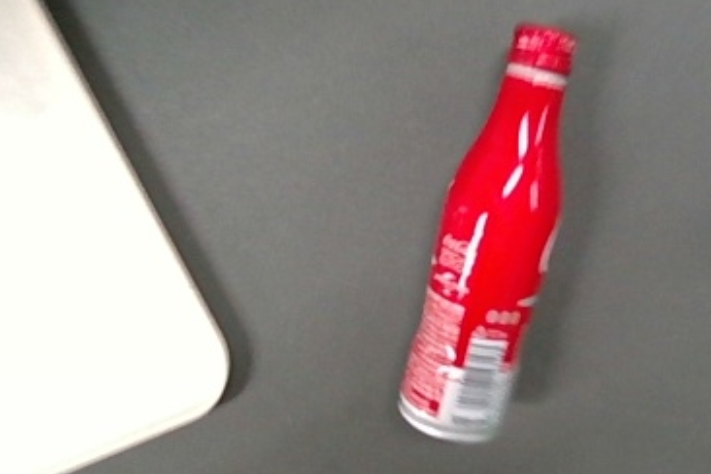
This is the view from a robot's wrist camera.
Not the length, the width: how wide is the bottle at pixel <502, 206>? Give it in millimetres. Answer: About 46 mm.
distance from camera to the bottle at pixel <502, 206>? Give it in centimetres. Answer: Looks like 30 cm.
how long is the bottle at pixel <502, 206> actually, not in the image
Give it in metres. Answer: I'd say 0.18 m.
